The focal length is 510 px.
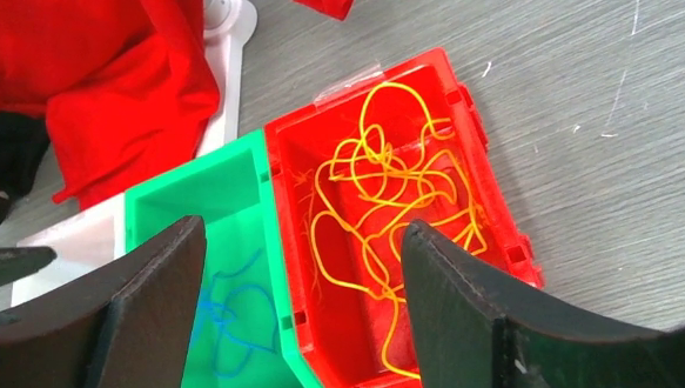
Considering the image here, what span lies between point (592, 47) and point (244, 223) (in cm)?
27.2

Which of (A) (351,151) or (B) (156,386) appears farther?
(A) (351,151)

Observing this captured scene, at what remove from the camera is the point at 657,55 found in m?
0.308

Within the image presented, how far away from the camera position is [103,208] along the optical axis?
36.2cm

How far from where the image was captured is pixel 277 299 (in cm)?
27.9

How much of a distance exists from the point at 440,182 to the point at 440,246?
22.2 cm

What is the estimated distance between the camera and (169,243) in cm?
11.8

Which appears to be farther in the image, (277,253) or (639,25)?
(639,25)

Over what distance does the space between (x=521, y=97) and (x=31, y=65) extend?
44.8 centimetres

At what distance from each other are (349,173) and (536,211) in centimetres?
12.4

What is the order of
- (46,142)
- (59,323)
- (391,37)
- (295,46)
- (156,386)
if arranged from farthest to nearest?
(46,142) > (295,46) > (391,37) > (156,386) > (59,323)

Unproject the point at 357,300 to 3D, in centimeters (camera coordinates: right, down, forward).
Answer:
(0.9, 6.9, 33.7)

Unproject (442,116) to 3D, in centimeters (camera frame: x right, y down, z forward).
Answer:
(6.3, -4.9, 32.4)

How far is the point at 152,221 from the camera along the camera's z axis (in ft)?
1.178

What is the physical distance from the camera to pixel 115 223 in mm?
353

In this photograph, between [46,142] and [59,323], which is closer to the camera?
[59,323]

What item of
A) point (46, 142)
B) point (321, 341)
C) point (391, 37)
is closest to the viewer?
point (321, 341)

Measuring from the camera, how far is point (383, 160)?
13.20 inches

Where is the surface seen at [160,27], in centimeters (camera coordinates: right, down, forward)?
(-12.0, -10.9, 32.2)

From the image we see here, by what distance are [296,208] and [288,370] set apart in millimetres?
121

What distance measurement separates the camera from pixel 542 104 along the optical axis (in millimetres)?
329

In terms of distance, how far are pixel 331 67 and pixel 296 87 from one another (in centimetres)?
3.4

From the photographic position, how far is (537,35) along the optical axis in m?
0.344
